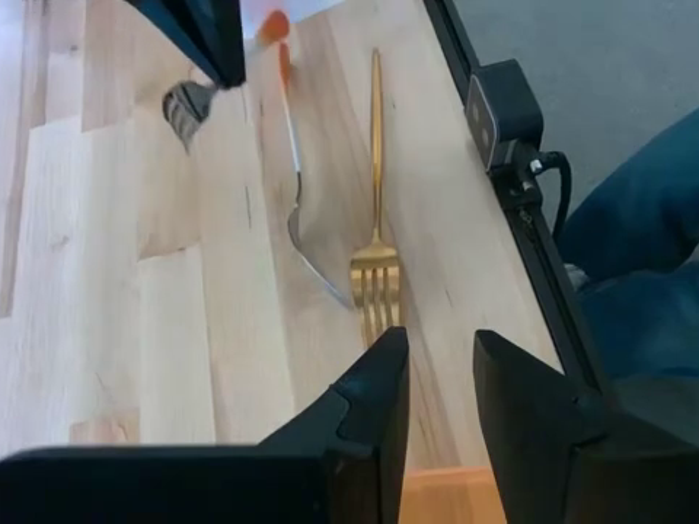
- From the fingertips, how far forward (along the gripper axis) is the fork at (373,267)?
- 0.147 meters
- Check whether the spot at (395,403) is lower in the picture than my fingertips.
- Yes
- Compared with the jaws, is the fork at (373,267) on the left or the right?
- Left
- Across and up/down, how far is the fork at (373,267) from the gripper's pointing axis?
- Left by 0.025 meters / down by 0.033 meters
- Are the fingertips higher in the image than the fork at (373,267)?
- No
